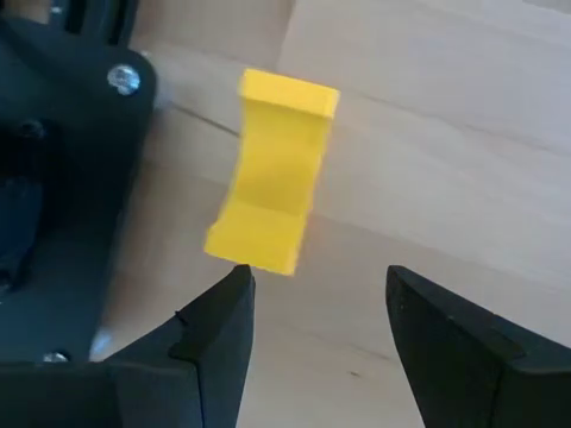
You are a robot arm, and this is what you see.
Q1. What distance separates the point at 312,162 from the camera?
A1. 137 millimeters

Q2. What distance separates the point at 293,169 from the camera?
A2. 138 millimeters

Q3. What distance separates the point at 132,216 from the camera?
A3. 157 millimeters

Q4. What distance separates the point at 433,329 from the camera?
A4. 75 millimeters

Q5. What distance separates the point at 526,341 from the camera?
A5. 63 millimeters

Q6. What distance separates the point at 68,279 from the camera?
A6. 137 millimeters

